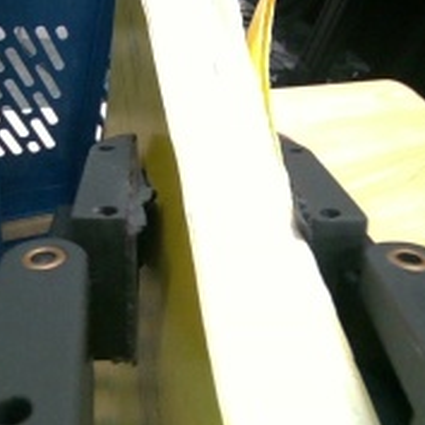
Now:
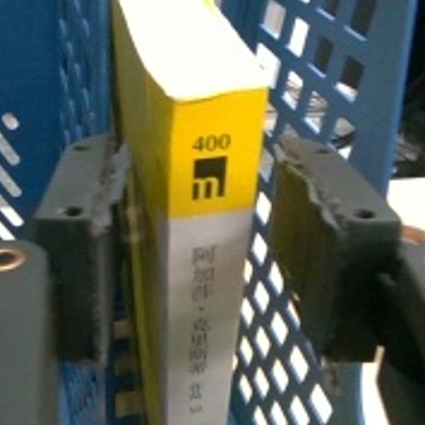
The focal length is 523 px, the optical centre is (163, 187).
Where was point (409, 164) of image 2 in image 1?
[287, 72]
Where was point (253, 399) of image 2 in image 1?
hidden
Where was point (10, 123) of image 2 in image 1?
out of view
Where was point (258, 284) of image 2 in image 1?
hidden
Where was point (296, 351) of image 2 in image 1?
hidden
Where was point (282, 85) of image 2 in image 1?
hidden
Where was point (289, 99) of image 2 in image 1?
hidden
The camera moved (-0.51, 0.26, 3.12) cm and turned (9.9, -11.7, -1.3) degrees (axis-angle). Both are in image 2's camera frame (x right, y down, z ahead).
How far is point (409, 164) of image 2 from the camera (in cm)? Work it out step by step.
Match in image 1: (287, 72)
Lens distortion: small
With the camera's turn undone = (287, 72) rotated by (-9.9, 11.7, 1.3) degrees = (405, 164)
Disparity in x = 405 − 409 = -4 px, too small to triangulate
Estimated depth ≈ 167.2 cm
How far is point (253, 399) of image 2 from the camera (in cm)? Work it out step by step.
Match in image 1: hidden, so can't triangulate
Estimated depth ≈ 24.5 cm
